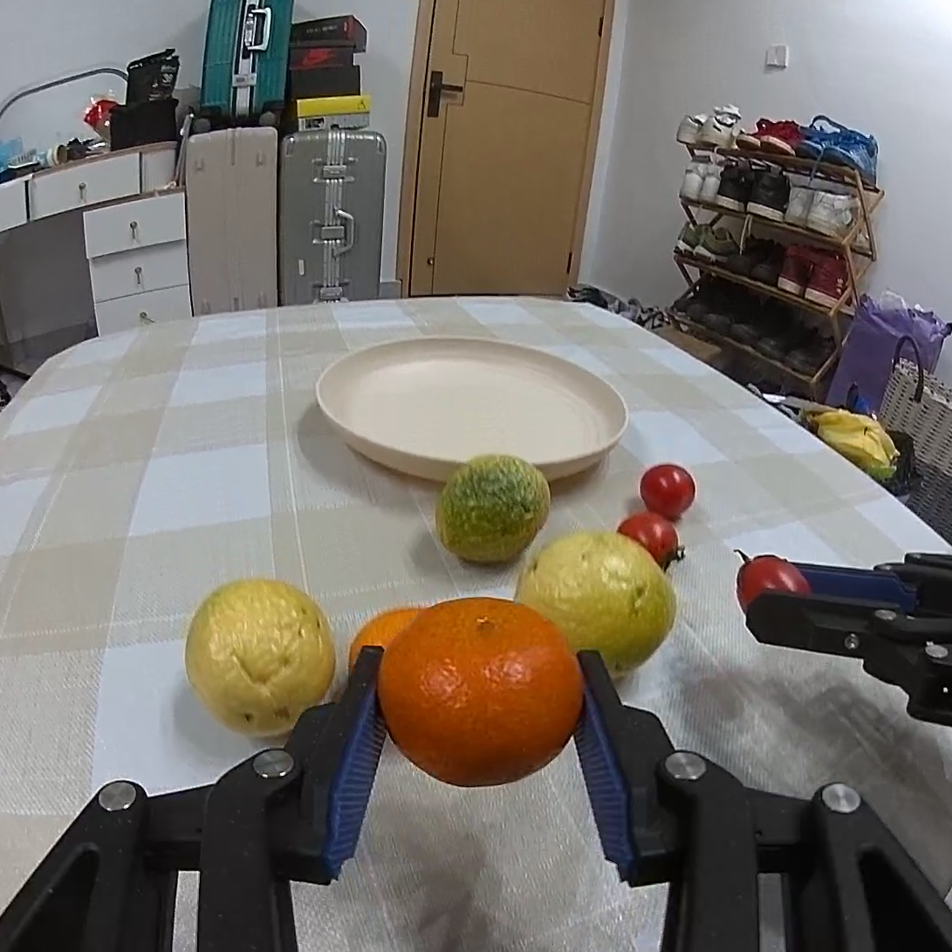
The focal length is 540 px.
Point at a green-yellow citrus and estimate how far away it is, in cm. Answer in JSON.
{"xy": [490, 509], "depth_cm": 21.7}
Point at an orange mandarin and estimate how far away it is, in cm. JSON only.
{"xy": [481, 687], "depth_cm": 9.1}
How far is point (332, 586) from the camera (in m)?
0.218
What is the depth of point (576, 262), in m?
2.657
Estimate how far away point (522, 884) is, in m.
0.128
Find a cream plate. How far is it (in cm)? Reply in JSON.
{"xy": [472, 407], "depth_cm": 36.2}
